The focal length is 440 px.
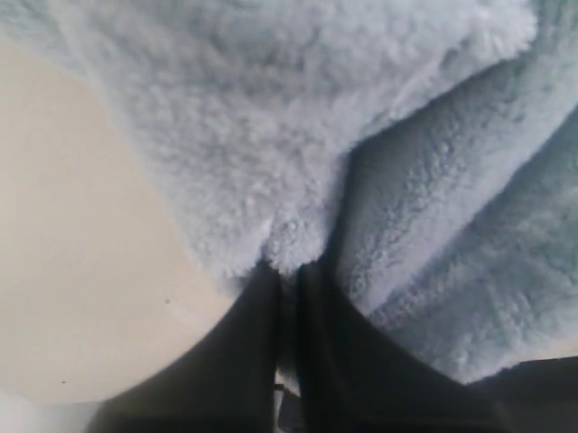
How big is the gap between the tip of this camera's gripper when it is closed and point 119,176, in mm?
94

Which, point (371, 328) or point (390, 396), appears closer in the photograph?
point (390, 396)

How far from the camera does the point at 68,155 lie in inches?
6.79

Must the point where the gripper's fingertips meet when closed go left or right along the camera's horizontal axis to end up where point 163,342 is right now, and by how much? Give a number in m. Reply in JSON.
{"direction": "left", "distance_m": 0.075}

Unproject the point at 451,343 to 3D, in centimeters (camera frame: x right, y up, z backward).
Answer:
(4.7, -4.2, -12.8)

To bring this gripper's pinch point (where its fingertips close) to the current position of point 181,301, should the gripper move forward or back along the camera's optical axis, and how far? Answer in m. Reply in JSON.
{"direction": "forward", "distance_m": 0.109}

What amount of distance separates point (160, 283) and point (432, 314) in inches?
5.50

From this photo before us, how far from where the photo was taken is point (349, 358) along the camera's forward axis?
0.230ft

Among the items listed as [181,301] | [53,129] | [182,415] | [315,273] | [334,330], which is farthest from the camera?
[181,301]

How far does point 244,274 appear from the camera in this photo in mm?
126

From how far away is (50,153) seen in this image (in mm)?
174

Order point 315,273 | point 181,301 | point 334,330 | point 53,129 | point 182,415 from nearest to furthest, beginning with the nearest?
1. point 182,415
2. point 334,330
3. point 315,273
4. point 53,129
5. point 181,301

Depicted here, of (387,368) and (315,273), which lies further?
(315,273)

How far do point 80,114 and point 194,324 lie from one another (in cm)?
13.2

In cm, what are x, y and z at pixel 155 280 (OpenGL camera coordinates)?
(-6.5, -4.2, -22.1)

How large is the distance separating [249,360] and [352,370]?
0.02 meters

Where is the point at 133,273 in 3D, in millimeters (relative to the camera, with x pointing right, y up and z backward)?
(-76, -38, -221)

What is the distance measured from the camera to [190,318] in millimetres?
239

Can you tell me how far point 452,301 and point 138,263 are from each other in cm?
14.6

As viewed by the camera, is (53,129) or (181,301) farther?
(181,301)

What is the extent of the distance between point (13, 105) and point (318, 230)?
122 mm

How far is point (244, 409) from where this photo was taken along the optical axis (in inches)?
2.09

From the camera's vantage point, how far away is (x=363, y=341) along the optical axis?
0.08 m

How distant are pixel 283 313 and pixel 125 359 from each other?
9.27 inches

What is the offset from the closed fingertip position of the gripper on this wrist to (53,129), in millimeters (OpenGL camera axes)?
(-87, 56, -45)

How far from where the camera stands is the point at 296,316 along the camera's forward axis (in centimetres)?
10.9

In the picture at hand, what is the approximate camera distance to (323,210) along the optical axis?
121 mm
